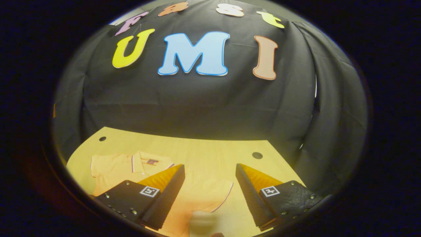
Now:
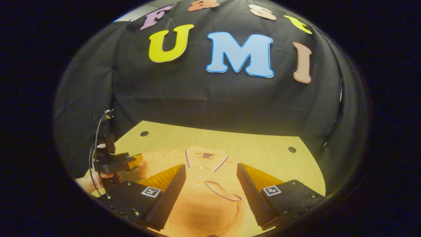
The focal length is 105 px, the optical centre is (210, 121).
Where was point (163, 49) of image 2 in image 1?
[124, 55]
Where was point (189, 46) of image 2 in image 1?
[147, 50]
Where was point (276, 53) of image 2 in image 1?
[233, 49]
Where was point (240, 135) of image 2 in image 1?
[192, 140]
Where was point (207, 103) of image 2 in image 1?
[158, 107]
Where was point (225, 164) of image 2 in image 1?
hidden
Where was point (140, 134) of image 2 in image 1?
[99, 139]
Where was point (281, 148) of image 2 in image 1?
[243, 154]
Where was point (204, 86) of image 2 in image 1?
[154, 90]
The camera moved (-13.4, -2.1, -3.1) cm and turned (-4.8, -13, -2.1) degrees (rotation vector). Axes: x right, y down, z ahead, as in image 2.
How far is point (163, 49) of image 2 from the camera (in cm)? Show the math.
Match in image 1: (124, 55)
Lens distortion: too large to triangulate
Depth by eye ≈ 44.2 cm
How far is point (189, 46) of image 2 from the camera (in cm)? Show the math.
Match in image 1: (147, 50)
Lens distortion: too large to triangulate
Depth by eye ≈ 43.6 cm
